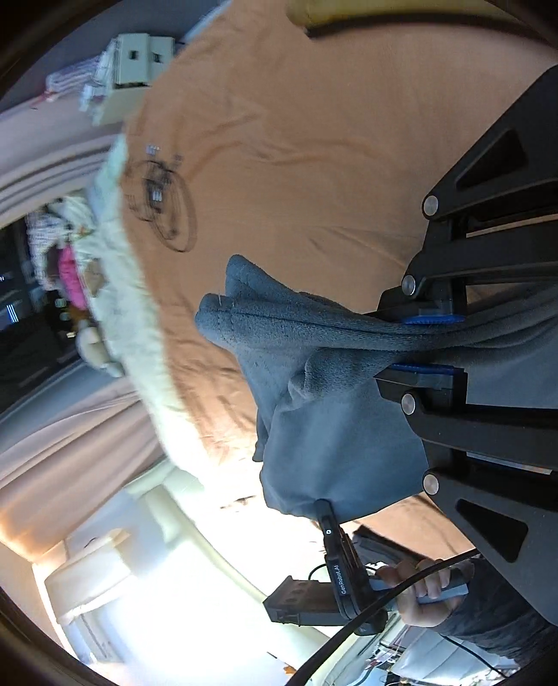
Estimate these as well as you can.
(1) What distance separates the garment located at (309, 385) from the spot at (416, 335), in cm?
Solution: 4.3cm
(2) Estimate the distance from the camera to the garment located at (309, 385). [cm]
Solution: 9.9cm
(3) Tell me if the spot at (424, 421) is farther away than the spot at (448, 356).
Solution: No
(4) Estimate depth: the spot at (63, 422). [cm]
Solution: 110.5cm
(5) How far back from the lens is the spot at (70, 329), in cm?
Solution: 141.7cm
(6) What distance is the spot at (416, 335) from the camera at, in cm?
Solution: 8.6cm
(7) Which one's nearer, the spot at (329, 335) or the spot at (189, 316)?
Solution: The spot at (329, 335)
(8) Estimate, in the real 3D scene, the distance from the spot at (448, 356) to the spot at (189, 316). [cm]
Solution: 60.2cm
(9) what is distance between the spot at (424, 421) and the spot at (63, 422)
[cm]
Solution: 174.8cm
